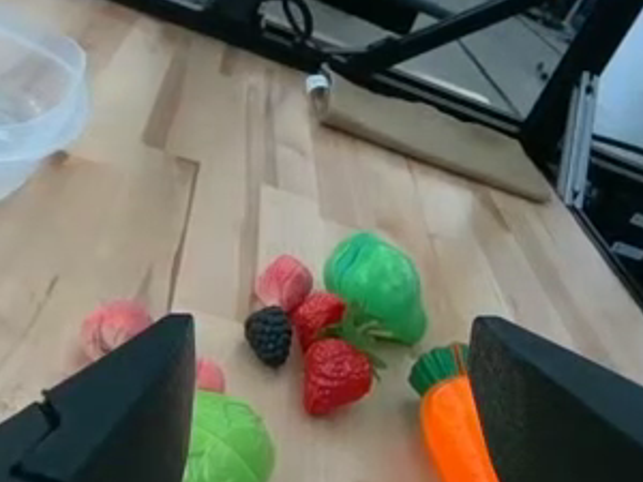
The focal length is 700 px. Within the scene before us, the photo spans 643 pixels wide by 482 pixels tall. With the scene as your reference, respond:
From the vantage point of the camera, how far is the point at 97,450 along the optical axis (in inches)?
2.51

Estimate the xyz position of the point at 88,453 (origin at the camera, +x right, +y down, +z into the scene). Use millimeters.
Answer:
(-21, 19, 63)

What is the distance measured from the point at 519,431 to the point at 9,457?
0.06 m

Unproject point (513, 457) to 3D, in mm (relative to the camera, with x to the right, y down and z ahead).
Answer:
(25, 29, 94)

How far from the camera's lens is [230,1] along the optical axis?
66.0 centimetres

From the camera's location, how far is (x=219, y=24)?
0.67 metres

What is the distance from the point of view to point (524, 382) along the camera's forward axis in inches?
3.58

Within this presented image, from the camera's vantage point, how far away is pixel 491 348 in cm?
10.1

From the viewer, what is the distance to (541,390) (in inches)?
3.41

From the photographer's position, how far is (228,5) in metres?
0.66

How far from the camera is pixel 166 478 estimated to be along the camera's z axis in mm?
87

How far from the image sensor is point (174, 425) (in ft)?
0.30

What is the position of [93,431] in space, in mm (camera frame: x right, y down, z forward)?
(-22, 19, 67)
